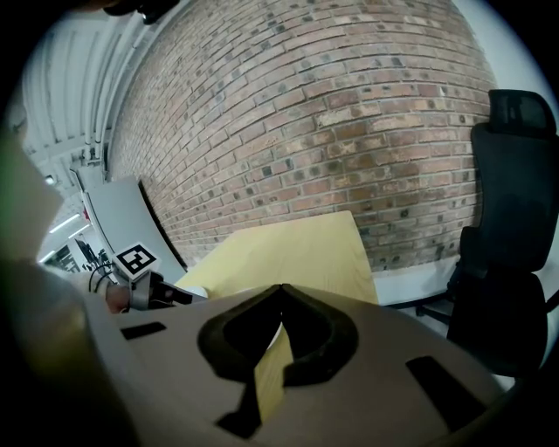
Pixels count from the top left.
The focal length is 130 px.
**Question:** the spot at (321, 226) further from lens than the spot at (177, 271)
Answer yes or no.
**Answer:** no

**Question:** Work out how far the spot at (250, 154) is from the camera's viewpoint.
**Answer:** 53.3 centimetres.

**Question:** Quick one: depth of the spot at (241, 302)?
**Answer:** The depth is 7.5 centimetres.

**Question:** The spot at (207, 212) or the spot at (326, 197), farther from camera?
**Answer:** My answer is the spot at (207, 212).

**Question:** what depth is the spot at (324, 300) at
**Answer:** It's roughly 7.7 centimetres from the lens.

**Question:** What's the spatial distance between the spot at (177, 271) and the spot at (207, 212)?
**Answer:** Estimated: 99.3 centimetres.

